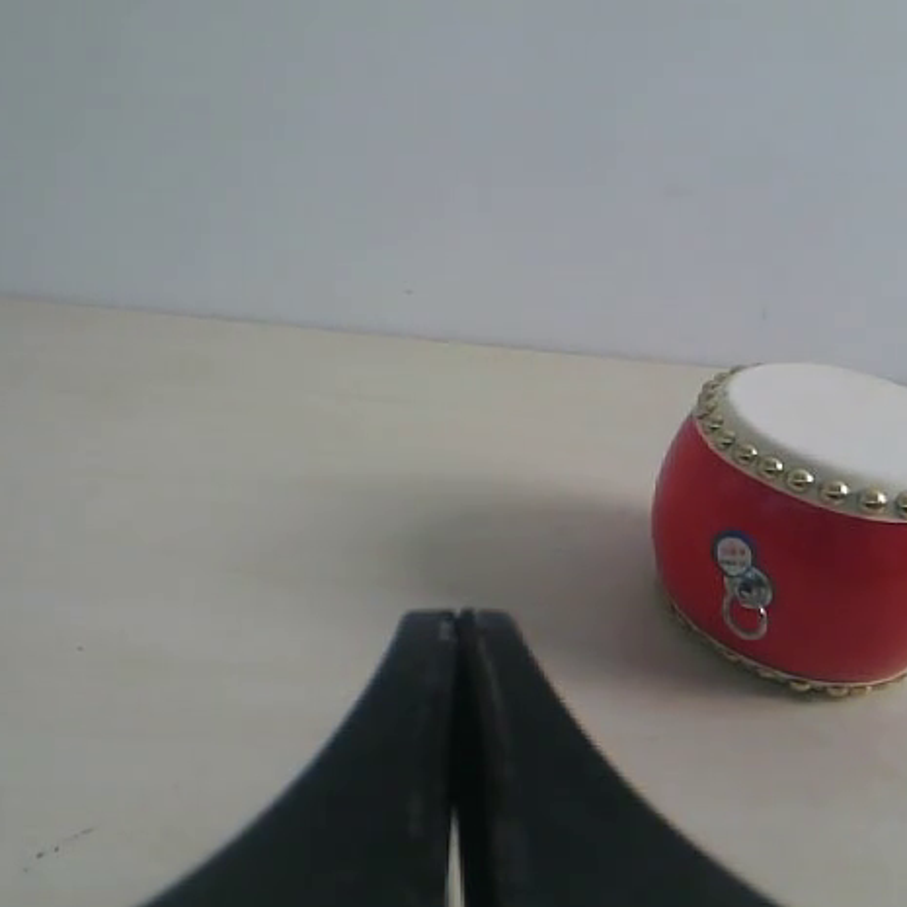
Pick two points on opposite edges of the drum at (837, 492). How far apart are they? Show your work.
Actual span ~ 14.3 cm
Edges: (750, 667), (892, 383)
Apparent span = sqrt((892 - 750)**2 + (667 - 383)**2) = 318 px
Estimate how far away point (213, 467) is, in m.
0.52
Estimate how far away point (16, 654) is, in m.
0.39
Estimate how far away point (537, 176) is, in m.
0.63
